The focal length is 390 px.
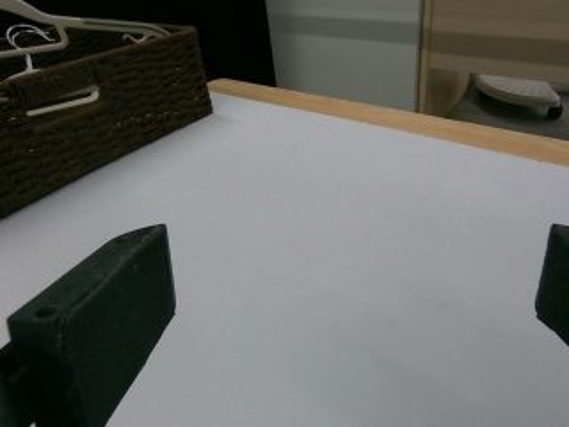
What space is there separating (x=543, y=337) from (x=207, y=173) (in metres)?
0.353

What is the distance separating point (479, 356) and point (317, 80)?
1641mm

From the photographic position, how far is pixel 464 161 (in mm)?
387

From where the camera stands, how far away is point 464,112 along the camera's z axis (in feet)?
5.770

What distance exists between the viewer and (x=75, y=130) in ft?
1.483

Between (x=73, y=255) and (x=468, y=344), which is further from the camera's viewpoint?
(x=73, y=255)

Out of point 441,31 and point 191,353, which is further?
point 441,31

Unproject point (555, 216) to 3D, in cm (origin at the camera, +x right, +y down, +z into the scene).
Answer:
(22.7, 0.2, 30.2)

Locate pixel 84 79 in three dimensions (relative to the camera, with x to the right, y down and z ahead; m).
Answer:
(-0.217, -0.147, 0.441)

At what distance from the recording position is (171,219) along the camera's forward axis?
38.6 centimetres

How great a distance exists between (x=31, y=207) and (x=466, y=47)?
138.5 centimetres

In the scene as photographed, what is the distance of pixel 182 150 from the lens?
0.501 m

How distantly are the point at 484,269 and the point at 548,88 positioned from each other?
70.92 inches

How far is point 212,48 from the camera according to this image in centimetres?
142.3

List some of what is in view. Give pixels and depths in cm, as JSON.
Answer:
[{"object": "basket", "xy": [50, 125], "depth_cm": 43.1}]

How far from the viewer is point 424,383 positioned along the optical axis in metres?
0.214

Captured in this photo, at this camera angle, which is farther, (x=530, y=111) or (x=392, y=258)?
(x=530, y=111)

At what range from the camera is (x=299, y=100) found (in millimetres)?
627
